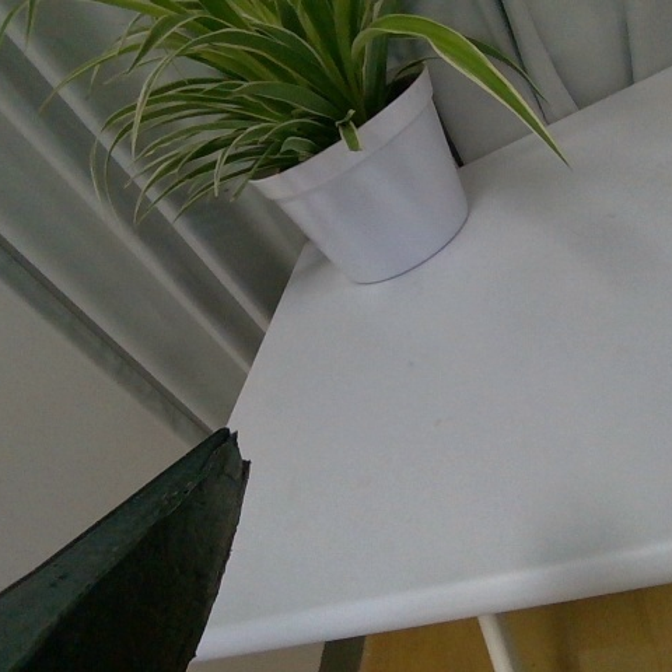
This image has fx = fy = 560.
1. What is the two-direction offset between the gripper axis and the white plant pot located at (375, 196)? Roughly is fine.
left by 4 cm; down by 6 cm
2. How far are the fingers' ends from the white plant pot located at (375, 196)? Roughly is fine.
38 cm
